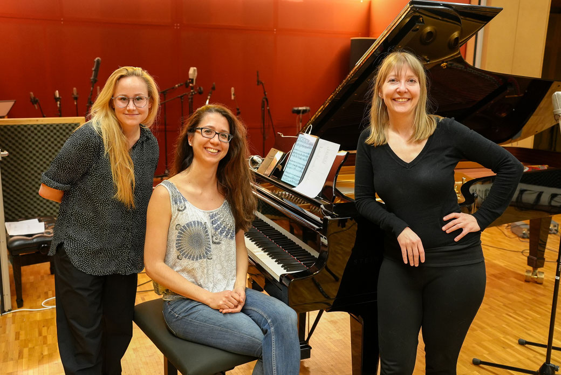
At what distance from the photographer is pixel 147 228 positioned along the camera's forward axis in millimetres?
1848

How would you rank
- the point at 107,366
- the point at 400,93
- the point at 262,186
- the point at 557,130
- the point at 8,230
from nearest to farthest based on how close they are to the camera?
the point at 400,93, the point at 107,366, the point at 262,186, the point at 8,230, the point at 557,130

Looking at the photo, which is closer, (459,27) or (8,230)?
(459,27)

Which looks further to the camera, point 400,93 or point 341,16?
point 341,16

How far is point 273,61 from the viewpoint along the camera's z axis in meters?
8.03

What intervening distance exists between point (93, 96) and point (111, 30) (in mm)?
1007

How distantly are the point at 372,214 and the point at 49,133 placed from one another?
345 cm

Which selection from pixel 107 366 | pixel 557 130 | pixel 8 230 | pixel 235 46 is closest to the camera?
pixel 107 366

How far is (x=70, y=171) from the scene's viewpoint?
1875 mm

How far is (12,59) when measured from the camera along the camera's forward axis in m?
6.62

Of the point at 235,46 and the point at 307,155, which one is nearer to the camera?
the point at 307,155

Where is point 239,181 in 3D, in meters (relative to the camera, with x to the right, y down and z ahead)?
(-0.18, -0.03, 2.06)

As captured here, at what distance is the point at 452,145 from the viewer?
182 centimetres

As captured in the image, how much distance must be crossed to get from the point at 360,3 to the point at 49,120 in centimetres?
605

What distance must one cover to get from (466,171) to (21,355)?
352 cm

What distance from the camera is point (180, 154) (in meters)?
2.04

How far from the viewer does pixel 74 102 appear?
7.00 m

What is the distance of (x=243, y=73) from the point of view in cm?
787

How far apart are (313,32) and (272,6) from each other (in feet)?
2.75

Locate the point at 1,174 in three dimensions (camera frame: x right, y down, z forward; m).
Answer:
(-2.48, -0.12, 4.26)

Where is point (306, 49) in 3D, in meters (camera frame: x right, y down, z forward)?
(0.45, -2.36, 8.20)

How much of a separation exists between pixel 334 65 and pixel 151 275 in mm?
7182

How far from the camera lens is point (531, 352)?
9.93 feet
